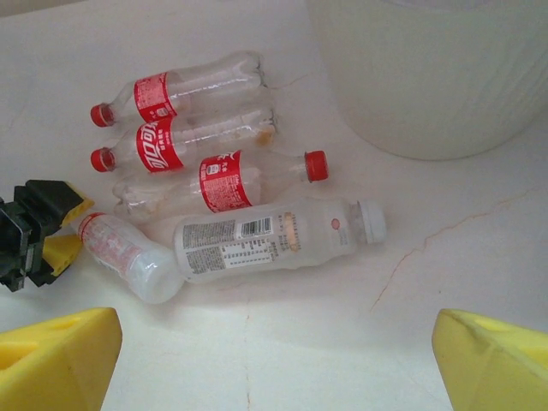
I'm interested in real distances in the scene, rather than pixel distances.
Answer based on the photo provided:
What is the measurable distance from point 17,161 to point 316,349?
534 millimetres

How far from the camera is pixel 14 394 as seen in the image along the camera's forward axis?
0.194ft

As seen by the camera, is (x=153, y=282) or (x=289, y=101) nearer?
(x=153, y=282)

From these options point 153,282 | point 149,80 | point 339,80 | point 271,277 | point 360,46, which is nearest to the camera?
point 360,46

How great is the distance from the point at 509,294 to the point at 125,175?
1.484 feet

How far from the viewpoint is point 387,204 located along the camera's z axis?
0.342 meters

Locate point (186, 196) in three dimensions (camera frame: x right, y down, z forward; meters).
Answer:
(-0.092, -0.010, 0.361)

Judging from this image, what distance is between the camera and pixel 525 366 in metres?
0.063

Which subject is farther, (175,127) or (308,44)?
(308,44)

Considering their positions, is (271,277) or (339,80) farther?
(271,277)

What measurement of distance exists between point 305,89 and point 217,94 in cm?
10.7

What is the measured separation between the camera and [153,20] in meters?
0.539

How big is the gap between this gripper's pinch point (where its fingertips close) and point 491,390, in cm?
5.1

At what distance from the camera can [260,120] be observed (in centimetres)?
37.0

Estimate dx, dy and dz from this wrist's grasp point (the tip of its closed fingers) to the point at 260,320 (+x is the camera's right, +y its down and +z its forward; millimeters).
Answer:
(-13, 83, 248)

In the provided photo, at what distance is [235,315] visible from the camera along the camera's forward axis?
0.351 metres

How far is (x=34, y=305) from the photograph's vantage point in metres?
0.430

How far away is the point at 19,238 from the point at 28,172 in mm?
237

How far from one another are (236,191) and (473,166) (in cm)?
23.4

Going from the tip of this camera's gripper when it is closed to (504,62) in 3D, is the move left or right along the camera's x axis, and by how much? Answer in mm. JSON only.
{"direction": "right", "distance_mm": 133}

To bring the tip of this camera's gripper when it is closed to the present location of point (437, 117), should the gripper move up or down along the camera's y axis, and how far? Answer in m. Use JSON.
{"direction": "up", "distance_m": 0.101}

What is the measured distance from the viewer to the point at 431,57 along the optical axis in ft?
0.634

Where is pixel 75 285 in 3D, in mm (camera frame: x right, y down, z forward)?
(-248, 101, 421)

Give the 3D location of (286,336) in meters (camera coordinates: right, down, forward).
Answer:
(0.014, 0.128, 0.330)

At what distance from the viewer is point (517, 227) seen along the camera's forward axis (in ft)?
0.989

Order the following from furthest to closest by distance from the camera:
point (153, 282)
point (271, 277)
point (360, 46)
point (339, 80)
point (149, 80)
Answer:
point (149, 80)
point (271, 277)
point (153, 282)
point (339, 80)
point (360, 46)
